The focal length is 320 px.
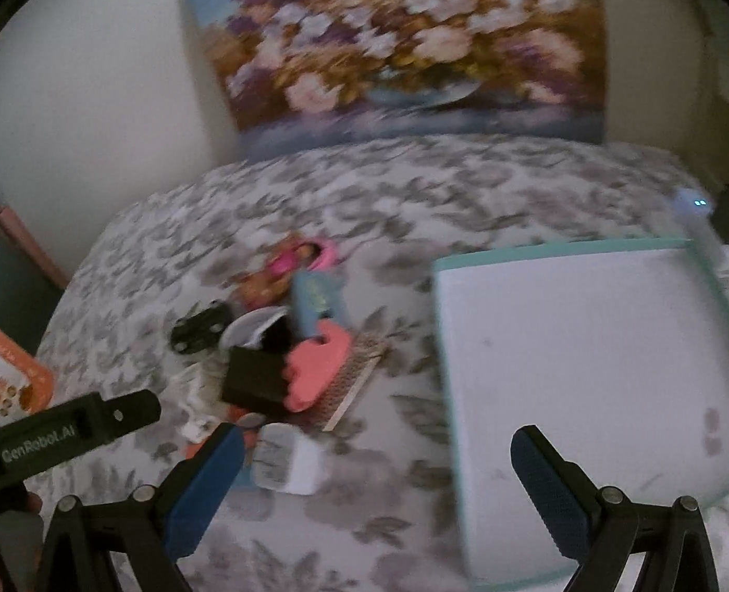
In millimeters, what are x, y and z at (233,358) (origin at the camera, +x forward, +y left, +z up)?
(213, 94, -43)

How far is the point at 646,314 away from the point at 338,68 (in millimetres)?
482

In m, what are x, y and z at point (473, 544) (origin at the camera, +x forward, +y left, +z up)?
(0.143, -0.067, -0.150)

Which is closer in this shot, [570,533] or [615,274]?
[570,533]

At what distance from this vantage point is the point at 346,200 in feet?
1.22

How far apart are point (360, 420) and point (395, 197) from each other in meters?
0.24

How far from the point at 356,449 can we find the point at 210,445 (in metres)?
0.14

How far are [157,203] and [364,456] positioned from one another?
2.199 feet

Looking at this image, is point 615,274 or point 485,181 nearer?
point 615,274

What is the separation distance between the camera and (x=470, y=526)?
151mm

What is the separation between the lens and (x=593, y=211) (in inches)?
10.96

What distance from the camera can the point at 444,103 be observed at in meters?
0.39

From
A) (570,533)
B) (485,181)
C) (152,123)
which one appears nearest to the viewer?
(570,533)

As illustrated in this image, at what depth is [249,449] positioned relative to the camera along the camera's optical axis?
0.650ft

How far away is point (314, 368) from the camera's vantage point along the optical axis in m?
0.21

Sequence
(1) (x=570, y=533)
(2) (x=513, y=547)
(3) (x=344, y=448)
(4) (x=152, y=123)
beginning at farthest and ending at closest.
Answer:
(4) (x=152, y=123), (3) (x=344, y=448), (2) (x=513, y=547), (1) (x=570, y=533)

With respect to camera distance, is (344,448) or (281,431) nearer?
(281,431)

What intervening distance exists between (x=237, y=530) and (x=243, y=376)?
12.1 centimetres

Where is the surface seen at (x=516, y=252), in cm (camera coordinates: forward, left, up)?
(24.4, -12.5, 3.9)

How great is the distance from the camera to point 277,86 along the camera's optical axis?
0.41 meters

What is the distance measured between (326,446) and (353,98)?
0.45 metres

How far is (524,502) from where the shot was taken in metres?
0.15

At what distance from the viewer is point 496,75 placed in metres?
0.34
